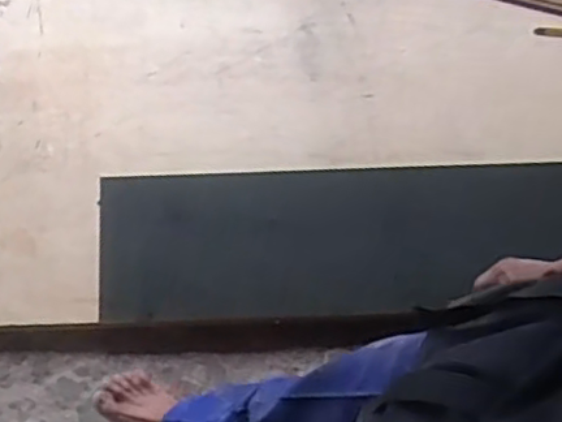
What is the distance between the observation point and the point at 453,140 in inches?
60.30

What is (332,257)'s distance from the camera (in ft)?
4.699

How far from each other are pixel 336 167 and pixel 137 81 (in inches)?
16.43

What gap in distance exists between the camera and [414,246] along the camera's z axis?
146.4cm

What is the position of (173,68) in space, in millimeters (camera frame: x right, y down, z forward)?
(-212, -282, 1510)

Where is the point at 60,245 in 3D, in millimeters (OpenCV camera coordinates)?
(-393, 64, 1350)

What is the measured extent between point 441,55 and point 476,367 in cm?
117.7

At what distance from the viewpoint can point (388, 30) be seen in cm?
160.0

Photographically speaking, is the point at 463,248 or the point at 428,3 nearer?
the point at 463,248

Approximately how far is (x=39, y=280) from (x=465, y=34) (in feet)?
3.184

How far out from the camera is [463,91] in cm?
157.0

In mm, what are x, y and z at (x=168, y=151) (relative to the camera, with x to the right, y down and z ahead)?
(-212, -111, 1446)

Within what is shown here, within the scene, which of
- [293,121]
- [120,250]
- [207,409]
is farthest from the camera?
[293,121]

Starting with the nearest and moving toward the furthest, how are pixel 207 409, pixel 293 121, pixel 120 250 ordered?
pixel 207 409 < pixel 120 250 < pixel 293 121

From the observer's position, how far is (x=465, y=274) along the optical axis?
143.5cm

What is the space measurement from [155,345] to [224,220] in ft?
0.837

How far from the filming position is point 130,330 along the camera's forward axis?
53.28 inches

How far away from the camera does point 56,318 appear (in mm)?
1316

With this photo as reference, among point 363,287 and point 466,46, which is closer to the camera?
point 363,287

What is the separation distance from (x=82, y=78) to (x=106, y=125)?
115mm

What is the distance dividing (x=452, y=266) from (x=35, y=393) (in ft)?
2.494

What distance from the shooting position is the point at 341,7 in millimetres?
1594

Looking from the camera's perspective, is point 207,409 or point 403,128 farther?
point 403,128
